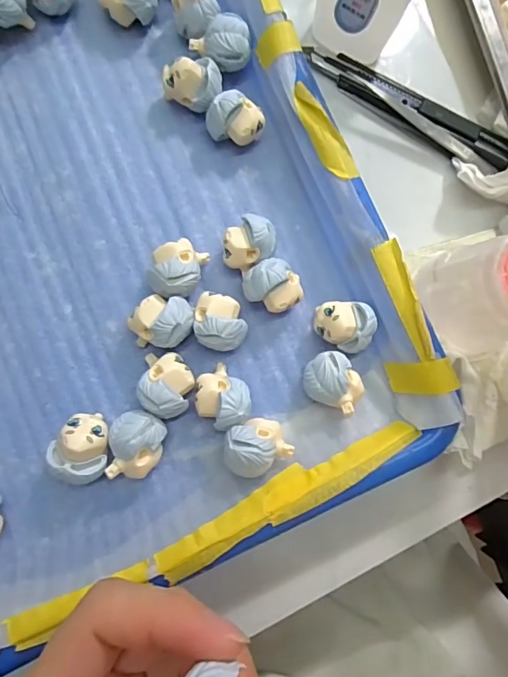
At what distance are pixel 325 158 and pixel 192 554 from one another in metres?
0.18

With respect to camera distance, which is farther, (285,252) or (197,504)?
(285,252)

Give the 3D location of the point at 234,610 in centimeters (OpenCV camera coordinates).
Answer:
(-0.8, 12.1, 20.8)

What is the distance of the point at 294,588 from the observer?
0.705 ft

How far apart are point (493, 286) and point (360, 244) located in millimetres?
62

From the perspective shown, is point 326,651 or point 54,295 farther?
point 326,651

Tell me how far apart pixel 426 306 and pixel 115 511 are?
17.2 centimetres

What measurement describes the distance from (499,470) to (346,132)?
0.642 feet

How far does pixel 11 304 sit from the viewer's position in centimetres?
21.3

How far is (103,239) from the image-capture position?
0.22 meters

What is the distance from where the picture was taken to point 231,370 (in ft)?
0.73

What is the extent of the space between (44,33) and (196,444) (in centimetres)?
22.1

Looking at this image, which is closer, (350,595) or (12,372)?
(12,372)

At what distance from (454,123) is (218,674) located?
0.861 feet

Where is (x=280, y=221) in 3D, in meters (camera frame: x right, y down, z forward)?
(0.014, -0.060, 0.233)

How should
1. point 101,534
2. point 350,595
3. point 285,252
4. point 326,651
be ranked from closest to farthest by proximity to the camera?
point 101,534 < point 285,252 < point 326,651 < point 350,595

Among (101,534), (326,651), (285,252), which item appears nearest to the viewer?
(101,534)

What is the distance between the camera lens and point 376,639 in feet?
0.92

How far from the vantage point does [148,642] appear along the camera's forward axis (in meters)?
0.12

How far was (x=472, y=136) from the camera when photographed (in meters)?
0.24

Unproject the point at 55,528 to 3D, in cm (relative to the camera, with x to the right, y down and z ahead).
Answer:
(-8.6, 8.3, 20.6)

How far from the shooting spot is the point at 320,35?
0.804 feet

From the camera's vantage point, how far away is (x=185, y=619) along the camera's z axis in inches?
4.92
